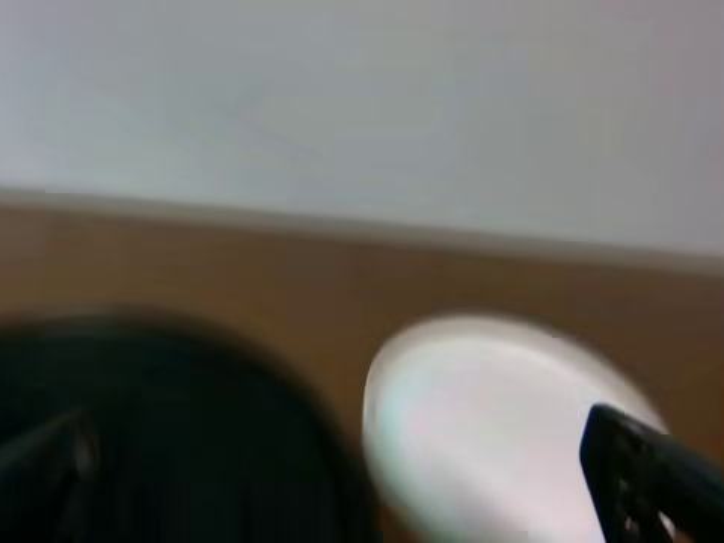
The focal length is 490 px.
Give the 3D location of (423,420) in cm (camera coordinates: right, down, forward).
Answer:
(4.3, 10.7, 35.5)

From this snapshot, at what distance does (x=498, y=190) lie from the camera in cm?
58.5

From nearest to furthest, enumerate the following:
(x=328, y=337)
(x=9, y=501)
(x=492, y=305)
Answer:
(x=9, y=501) → (x=328, y=337) → (x=492, y=305)

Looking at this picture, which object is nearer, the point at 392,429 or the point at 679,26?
the point at 392,429

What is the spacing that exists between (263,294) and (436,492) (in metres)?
0.268

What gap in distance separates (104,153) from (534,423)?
54.7cm

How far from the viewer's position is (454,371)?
38.7 centimetres

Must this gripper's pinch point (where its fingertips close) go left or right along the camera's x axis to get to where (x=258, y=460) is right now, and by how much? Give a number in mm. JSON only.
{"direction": "left", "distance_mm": 60}

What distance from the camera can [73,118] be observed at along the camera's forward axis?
1.815 feet

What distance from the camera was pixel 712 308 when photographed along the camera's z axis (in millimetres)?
586

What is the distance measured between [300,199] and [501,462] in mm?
378

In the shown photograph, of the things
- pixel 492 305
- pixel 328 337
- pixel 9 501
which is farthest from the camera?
pixel 492 305

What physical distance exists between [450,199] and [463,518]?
0.380 meters

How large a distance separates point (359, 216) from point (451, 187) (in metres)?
0.114

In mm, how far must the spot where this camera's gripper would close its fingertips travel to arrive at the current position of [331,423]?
269

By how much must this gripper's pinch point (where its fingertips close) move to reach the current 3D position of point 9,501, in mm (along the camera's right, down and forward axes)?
(-45, -1, -27)

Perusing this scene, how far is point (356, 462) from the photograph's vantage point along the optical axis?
0.319 m

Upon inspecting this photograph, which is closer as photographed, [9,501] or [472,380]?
[9,501]

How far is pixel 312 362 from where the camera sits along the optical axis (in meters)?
0.412

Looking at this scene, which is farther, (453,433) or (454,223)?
(454,223)

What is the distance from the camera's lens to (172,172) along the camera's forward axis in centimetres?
58.1

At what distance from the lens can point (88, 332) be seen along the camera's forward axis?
406 millimetres

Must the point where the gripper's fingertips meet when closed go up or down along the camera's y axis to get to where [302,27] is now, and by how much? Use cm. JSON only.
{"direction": "up", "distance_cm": 29.1}

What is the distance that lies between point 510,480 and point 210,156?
462 mm

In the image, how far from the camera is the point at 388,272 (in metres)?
0.576

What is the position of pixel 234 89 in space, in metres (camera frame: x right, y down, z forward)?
(-0.143, -0.203, 0.537)

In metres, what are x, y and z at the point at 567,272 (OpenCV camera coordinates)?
(0.256, 0.001, 0.627)
